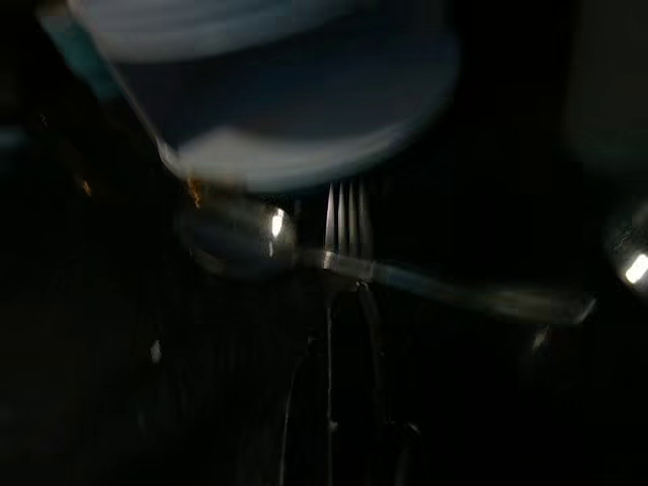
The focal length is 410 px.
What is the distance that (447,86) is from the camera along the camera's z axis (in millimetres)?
241

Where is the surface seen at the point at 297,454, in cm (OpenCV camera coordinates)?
(-0.4, 3.5, 6.5)

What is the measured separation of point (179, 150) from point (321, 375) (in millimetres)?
218

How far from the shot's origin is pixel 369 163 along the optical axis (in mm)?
222

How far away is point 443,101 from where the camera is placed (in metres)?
0.24

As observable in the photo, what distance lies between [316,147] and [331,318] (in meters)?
0.16

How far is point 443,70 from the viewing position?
0.814 ft

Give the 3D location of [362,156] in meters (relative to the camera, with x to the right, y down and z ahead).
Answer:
(0.022, -0.045, 0.223)

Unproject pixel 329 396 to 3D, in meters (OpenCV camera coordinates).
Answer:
(0.001, 0.028, 0.071)

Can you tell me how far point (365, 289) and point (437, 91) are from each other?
186 millimetres

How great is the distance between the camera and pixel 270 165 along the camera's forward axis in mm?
234

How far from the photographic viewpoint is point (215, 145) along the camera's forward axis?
0.822 feet

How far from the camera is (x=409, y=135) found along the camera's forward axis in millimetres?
230

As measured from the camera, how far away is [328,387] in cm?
7.2

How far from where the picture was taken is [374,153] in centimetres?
22.4
